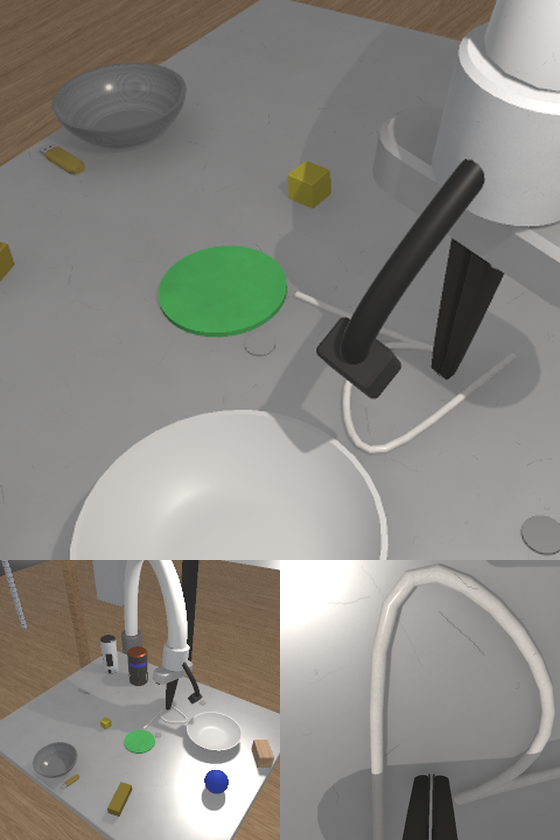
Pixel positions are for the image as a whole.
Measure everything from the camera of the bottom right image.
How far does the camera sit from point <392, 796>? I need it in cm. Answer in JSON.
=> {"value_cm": 11.7}
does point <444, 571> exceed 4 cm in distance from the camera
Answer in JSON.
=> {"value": true}
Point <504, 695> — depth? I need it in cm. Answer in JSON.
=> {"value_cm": 9.8}
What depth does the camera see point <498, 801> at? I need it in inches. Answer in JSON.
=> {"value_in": 4.9}
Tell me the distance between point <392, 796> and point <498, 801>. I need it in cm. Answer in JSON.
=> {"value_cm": 4.6}
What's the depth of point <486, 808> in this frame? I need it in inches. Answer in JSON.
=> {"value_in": 5.0}
